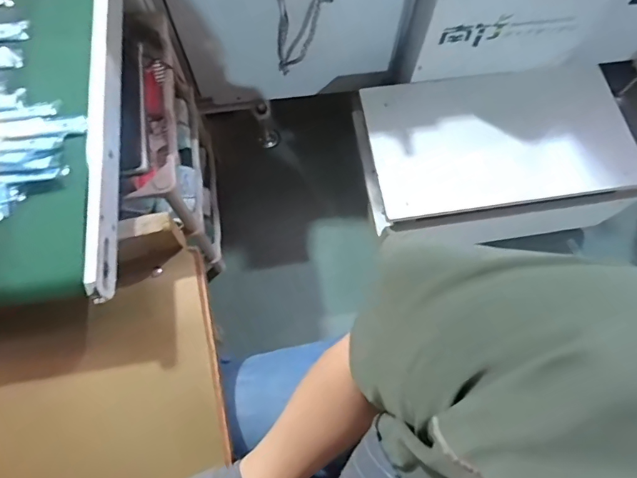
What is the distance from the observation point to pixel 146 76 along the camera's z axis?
69.8cm

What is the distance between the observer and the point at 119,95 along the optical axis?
551 millimetres

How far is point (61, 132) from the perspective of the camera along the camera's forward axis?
0.48 m

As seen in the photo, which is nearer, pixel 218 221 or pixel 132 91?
pixel 132 91

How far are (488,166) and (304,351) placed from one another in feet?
1.90

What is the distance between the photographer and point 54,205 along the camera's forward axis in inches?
18.27

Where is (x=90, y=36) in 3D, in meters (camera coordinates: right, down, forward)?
(-0.279, -0.251, 0.534)

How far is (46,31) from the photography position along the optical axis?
52.9cm

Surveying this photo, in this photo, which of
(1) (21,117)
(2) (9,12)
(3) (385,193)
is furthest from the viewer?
(3) (385,193)

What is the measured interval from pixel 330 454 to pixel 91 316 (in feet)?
1.07

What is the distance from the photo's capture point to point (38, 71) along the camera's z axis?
1.681 feet

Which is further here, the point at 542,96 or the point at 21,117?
the point at 542,96

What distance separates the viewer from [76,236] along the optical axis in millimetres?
463

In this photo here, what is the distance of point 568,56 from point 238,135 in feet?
2.64

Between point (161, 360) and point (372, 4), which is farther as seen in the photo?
point (372, 4)

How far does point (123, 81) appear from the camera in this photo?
572 millimetres

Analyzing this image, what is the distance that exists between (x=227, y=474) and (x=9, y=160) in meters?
0.39

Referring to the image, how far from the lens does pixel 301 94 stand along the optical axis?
1.08 m

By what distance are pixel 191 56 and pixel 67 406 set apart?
26.27 inches

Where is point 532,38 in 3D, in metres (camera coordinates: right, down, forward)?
(0.448, -0.422, 0.885)

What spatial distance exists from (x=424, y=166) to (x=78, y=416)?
2.372 ft

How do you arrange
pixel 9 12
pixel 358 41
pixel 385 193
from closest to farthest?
1. pixel 9 12
2. pixel 385 193
3. pixel 358 41

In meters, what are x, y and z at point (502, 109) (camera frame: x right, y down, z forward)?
(0.417, -0.295, 0.974)
